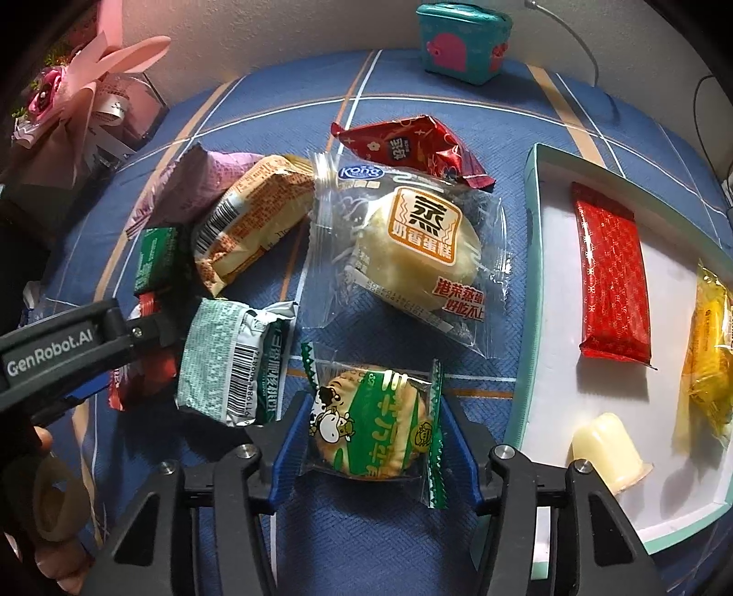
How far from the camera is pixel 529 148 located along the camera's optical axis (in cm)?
15.9

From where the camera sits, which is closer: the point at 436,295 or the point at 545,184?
the point at 436,295

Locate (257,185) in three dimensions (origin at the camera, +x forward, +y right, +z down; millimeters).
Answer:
(126, -60, -72)

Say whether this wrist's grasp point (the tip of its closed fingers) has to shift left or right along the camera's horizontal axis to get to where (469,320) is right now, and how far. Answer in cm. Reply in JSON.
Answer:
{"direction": "right", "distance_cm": 4.1}

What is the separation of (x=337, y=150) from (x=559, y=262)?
0.167 m

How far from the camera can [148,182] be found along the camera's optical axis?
8.72 inches

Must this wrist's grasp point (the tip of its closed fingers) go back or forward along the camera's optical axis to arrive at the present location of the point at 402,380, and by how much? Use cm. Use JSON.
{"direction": "back", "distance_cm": 2.1}

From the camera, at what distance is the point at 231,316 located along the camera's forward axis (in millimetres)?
126

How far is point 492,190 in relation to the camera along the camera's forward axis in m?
0.153

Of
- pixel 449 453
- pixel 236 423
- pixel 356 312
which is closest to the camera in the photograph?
pixel 449 453

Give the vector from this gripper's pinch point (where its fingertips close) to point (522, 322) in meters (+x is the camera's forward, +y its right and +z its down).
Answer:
(0.002, 0.078, -0.037)

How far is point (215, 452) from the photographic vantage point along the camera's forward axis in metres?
0.133

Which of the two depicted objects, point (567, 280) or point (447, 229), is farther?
point (567, 280)

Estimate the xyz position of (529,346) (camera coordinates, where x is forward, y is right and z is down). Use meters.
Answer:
(0.107, 0.068, 0.010)

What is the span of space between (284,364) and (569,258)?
174mm

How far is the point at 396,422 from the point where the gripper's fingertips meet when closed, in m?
0.026

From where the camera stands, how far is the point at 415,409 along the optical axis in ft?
0.349

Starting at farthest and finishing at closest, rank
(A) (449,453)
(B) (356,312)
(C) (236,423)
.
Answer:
1. (B) (356,312)
2. (C) (236,423)
3. (A) (449,453)

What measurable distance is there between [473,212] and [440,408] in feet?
0.286

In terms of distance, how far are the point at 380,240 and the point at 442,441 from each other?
0.265 feet

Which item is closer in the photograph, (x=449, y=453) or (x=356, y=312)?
(x=449, y=453)

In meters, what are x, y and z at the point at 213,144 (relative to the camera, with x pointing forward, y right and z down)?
(0.212, -0.162, -0.183)

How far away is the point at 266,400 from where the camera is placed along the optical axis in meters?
0.125

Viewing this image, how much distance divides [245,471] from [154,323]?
0.307ft

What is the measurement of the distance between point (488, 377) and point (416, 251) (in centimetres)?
7.2

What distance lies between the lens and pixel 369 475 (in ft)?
0.335

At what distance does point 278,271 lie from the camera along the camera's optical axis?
15.8 centimetres
